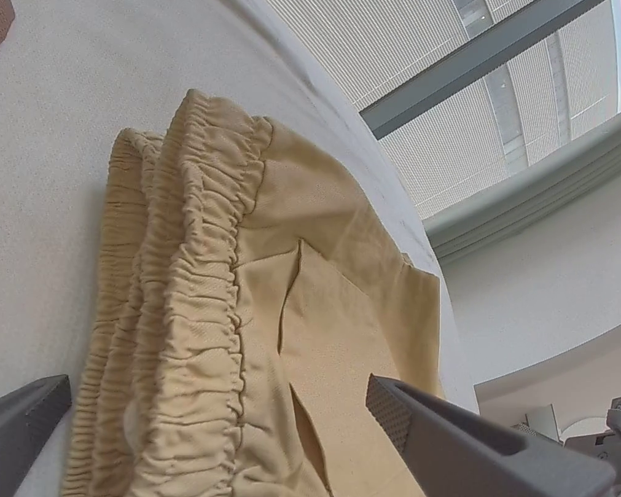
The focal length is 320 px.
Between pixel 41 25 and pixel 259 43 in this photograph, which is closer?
pixel 41 25

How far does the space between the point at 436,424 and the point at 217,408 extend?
0.170ft

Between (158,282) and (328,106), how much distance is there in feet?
2.072

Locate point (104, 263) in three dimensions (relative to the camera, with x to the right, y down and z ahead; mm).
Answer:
(-66, 6, 89)

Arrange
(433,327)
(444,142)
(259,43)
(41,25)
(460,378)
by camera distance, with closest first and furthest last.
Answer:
(41,25)
(433,327)
(259,43)
(460,378)
(444,142)

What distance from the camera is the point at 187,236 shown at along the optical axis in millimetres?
77

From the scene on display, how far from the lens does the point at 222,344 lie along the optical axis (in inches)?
3.04

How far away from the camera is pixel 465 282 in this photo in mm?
1972

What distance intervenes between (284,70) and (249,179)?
417 mm

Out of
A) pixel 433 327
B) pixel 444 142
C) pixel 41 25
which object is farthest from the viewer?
pixel 444 142

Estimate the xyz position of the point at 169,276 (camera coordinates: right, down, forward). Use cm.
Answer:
(-3.3, 0.7, 7.2)

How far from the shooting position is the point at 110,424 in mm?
65

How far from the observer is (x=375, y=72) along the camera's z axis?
1.284 meters

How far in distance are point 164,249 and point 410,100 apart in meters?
1.478

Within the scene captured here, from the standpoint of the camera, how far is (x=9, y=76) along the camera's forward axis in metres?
0.078

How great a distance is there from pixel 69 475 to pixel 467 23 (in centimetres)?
166.2

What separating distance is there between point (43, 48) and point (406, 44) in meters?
1.435

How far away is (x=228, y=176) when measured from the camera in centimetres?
9.7

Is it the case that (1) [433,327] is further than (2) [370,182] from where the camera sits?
No

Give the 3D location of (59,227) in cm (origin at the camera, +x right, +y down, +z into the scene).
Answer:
(-8.3, -0.6, 8.4)

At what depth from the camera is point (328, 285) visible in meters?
0.183

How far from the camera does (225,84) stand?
241 mm

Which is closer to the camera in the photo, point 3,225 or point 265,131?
point 3,225
